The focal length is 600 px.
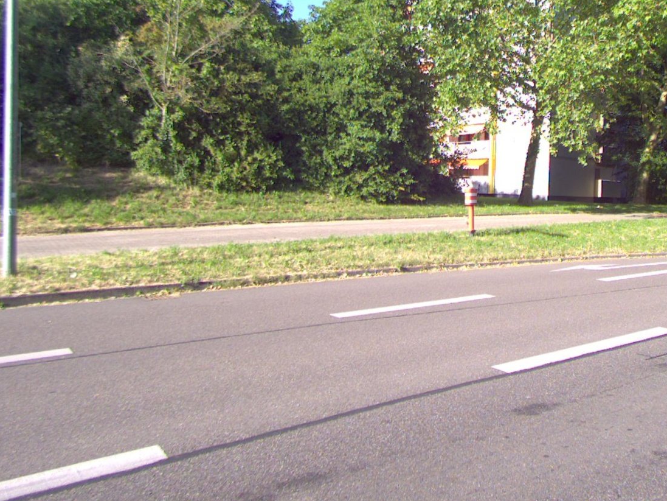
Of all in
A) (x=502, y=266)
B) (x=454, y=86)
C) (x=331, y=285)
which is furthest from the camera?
(x=454, y=86)

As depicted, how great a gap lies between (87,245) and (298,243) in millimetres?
4337

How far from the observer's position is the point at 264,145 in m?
21.1

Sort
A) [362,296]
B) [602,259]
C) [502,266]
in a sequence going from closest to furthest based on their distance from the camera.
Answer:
[362,296]
[502,266]
[602,259]

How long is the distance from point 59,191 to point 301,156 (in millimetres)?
7858

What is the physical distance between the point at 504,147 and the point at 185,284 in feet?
131

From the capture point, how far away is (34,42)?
20.9 m

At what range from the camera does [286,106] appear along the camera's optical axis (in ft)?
72.2

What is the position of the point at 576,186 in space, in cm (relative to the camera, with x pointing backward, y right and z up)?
(-4506, 1902, 475)

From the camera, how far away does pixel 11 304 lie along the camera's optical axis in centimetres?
895

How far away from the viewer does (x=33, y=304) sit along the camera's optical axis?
29.5 ft

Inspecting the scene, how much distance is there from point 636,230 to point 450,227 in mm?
5937

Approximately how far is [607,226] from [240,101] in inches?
514

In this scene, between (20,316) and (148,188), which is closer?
(20,316)

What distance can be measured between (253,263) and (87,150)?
36.9 ft

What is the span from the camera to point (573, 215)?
21.8 metres

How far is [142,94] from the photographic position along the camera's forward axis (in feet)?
69.3

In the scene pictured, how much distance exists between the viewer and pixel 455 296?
9119mm

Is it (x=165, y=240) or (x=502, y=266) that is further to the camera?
(x=165, y=240)

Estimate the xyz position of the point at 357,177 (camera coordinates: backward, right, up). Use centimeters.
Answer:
(-2215, 89, 258)

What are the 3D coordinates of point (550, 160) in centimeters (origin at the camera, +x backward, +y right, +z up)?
(-4270, 1602, 635)

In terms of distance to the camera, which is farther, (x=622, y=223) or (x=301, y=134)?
(x=301, y=134)

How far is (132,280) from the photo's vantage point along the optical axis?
991 cm
